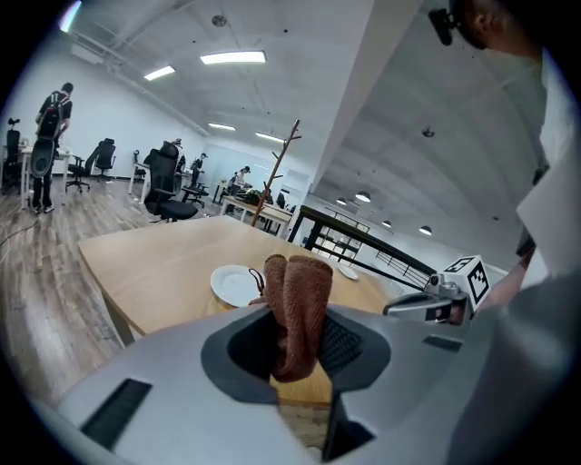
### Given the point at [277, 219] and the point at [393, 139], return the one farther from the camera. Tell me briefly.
Farther: the point at [393, 139]

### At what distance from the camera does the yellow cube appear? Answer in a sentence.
I don't see the yellow cube anywhere in the frame.

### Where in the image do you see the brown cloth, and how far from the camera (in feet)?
[298, 310], 0.3 ft

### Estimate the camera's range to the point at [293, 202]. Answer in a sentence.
It's roughly 17.2 ft from the lens.

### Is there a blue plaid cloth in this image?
No

